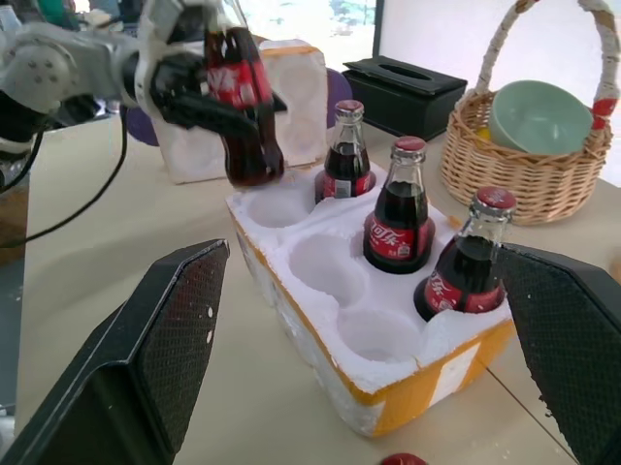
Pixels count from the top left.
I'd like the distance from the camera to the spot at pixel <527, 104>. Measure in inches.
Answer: 20.1in
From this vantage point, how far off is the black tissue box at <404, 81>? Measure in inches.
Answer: 26.1in
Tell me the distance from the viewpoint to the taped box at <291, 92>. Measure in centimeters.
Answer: 55.5cm
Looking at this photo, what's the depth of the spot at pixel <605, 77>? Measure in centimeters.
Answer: 43.0cm
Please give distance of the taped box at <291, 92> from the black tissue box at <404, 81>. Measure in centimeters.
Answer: 22.7cm
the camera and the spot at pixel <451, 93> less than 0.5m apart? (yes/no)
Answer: no
